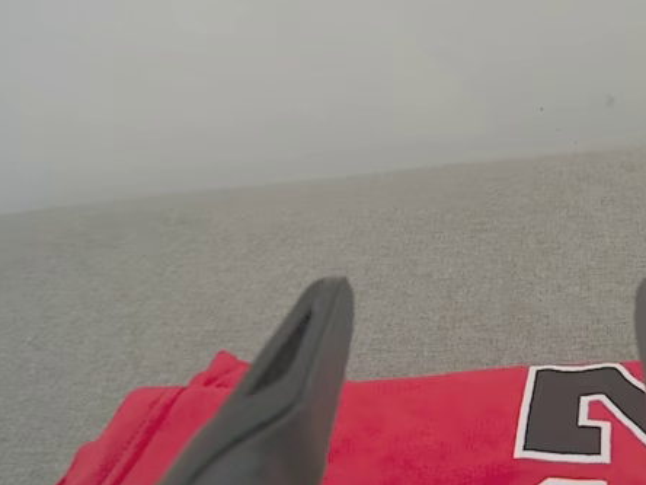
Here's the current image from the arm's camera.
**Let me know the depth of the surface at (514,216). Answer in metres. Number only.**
0.404

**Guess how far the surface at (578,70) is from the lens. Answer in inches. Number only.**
24.2

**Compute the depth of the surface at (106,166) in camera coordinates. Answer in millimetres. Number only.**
827

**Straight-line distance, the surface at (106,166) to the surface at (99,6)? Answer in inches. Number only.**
7.0

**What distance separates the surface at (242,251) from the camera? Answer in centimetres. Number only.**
45.7

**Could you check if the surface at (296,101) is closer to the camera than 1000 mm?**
yep

